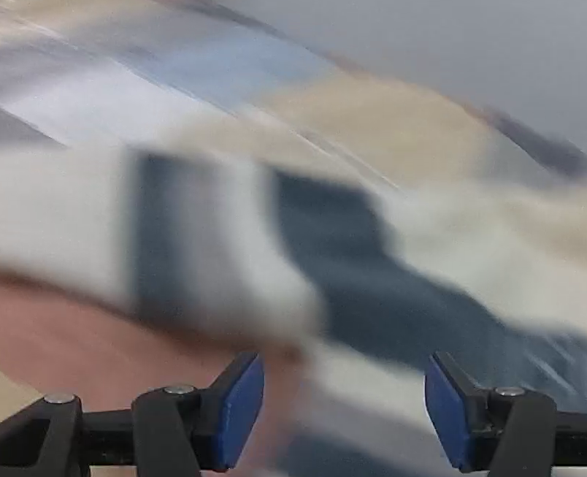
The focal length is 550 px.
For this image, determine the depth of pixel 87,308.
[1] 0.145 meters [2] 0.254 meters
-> [2]
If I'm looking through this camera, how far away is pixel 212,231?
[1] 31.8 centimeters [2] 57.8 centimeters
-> [1]
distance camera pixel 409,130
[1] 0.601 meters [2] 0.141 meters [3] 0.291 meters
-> [1]
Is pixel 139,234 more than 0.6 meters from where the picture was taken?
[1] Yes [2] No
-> [2]
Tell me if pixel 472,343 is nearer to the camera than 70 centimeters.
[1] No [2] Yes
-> [2]
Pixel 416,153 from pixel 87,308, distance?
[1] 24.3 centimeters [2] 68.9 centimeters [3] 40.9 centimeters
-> [3]
